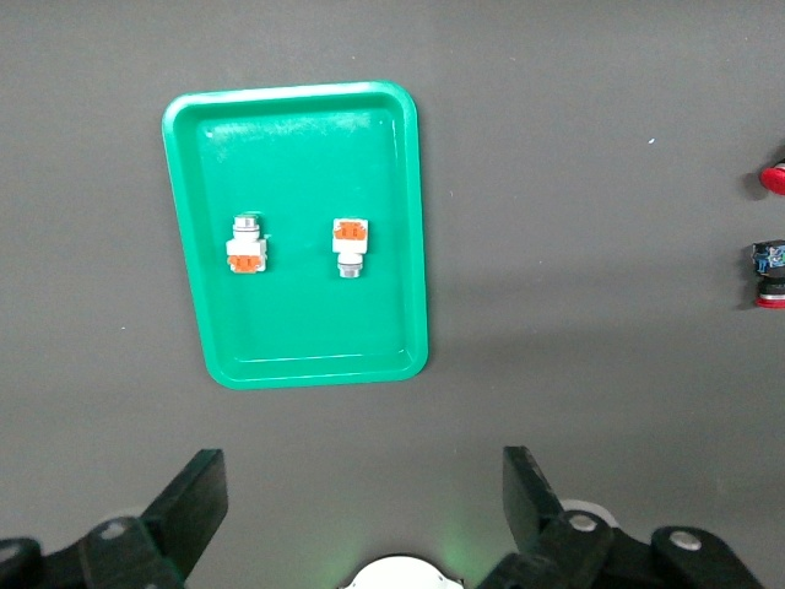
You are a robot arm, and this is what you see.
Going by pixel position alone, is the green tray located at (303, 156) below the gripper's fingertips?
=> No
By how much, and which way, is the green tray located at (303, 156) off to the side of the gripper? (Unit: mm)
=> Left: 92mm
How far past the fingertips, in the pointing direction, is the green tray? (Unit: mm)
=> 374mm
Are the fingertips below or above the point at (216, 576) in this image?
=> Above
